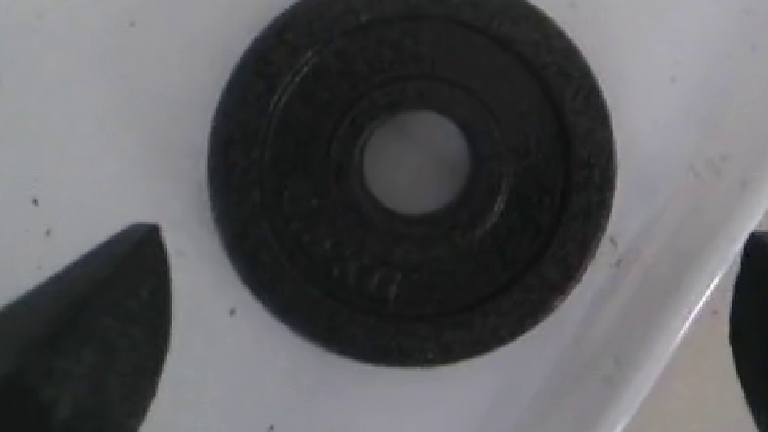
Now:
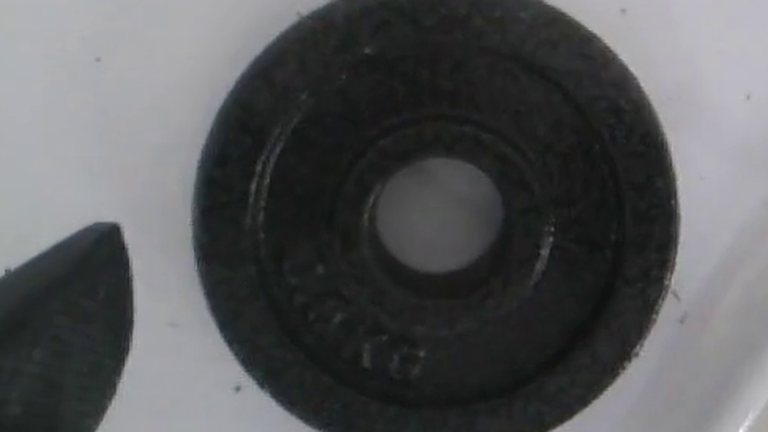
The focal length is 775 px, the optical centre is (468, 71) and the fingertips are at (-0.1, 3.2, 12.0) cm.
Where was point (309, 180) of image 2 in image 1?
[309, 125]
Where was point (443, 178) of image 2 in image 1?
[418, 135]
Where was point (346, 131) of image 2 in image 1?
[341, 86]
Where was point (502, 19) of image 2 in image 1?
out of view
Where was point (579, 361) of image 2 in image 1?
[530, 284]
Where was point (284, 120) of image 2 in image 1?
[293, 72]
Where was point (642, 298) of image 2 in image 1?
[583, 232]
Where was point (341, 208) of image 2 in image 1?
[335, 148]
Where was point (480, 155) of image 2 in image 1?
[454, 108]
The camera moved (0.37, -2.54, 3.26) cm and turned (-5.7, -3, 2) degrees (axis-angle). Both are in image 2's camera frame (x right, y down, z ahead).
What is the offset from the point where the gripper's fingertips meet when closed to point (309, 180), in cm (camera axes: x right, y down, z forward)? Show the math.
Match in image 1: (309, 125)
Lens distortion: small
Without the rotation = (309, 125) rotated by (5.7, 3, -2) degrees = (352, 52)
Disparity in y = 52 - 180 = -128 px
Pixels from centre = 52 - 71 = -19 px
Depth = (focal length * move down - pixels from centre * move ahead) / disparity = (775 * (-2.54) - (-19) * 3.26) / (-128) = (-1968.5 - (-61.94)) / (-128) = -1906.56 / (-128) = 14.9 cm
Right of the camera = (x - centre x) * depth / focal length = (309 - 468) * 14.9 / 775 = -3.1 cm
Down from the camera = (y - centre y) * depth / focal length = (180 - 71) * 14.9 / 775 = 2.1 cm
From the fingertips = (right, down, depth) - fingertips = (-3.1, 2.1, 14.9) - (-0.1, 3.2, 12.0) = (-3.0, -1.1, 2.9) cm
Would the fingertips close on that exact spot? no
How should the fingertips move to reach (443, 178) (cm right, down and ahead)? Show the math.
Match in image 1: (418, 135)
Lens distortion: small
Without the rotation = (418, 135) rotated by (5.7, 3, -2) degrees = (460, 59)
Disparity in y = 59 - 178 = -119 px
Pixels from centre = 59 - 71 = -12 px
Depth = (focal length * move down - pixels from centre * move ahead) / disparity = (775 * (-2.54) - (-12) * 3.26) / (-119) = (-1968.5 - (-39.12)) / (-119) = -1929.38 / (-119) = 16.2 cm
Right of the camera = (x - centre x) * depth / focal length = (443 - 468) * 16.2 / 775 = -0.5 cm
Down from the camera = (y - centre y) * depth / focal length = (178 - 71) * 16.2 / 775 = 2.2 cm
From the fingertips = (right, down, depth) - fingertips = (-0.5, 2.2, 16.2) - (-0.1, 3.2, 12.0) = (-0.4, -1.0, 4.2) cm
Would the fingertips close on that exact spot? no
